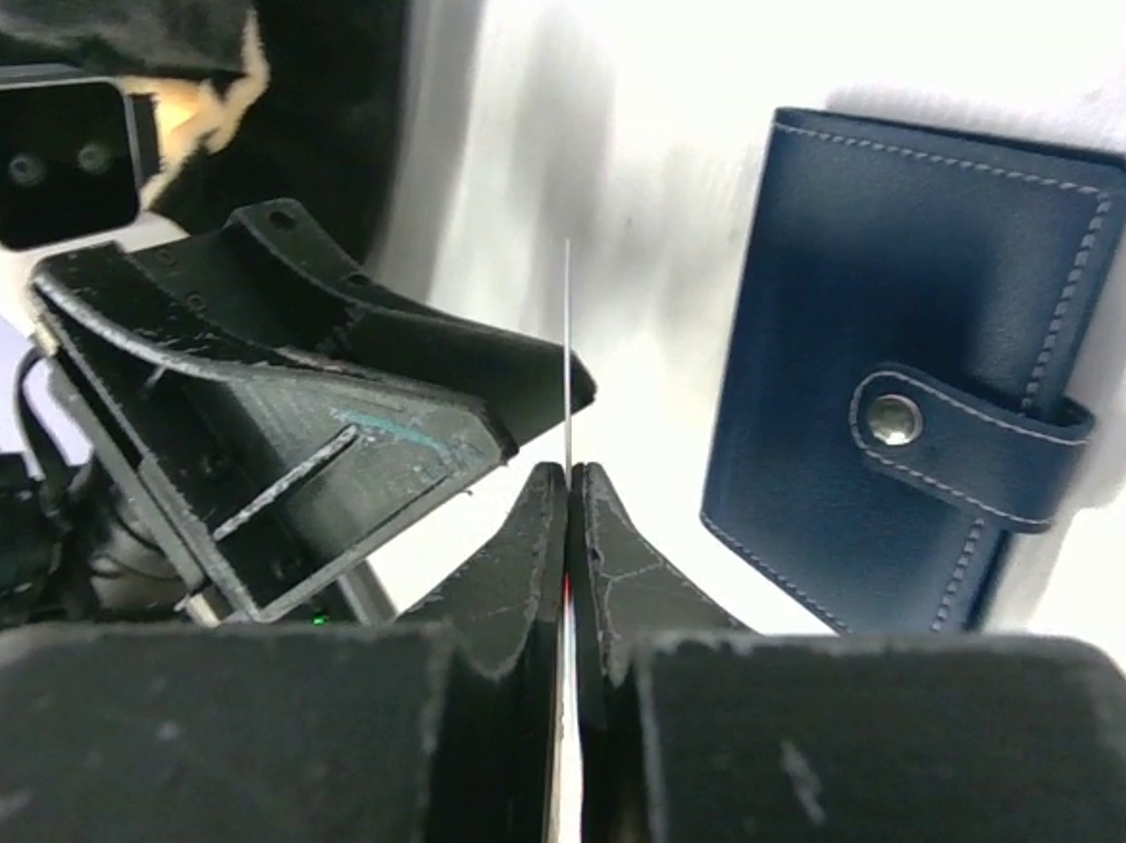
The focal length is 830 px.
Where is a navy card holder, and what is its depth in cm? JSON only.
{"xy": [901, 437], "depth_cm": 15.5}
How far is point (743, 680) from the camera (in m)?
0.033
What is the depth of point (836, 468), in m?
0.176
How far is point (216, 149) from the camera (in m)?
0.311
